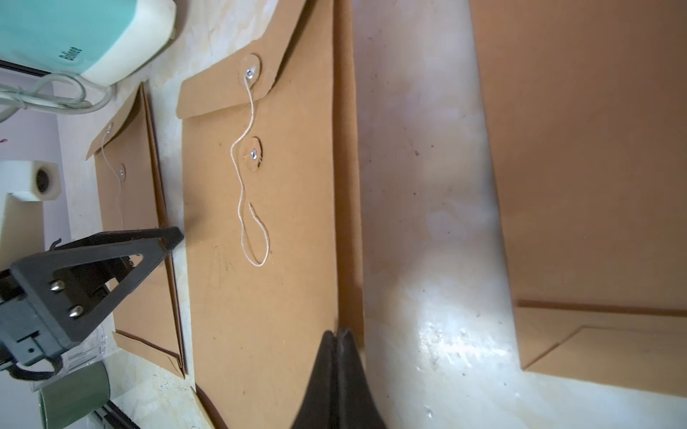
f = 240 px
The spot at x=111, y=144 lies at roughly 37.2 cm from the camera.
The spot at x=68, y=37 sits 24.2 cm from the camera.
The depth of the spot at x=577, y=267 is 9.7 cm.
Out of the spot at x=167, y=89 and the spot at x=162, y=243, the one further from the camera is the spot at x=167, y=89.
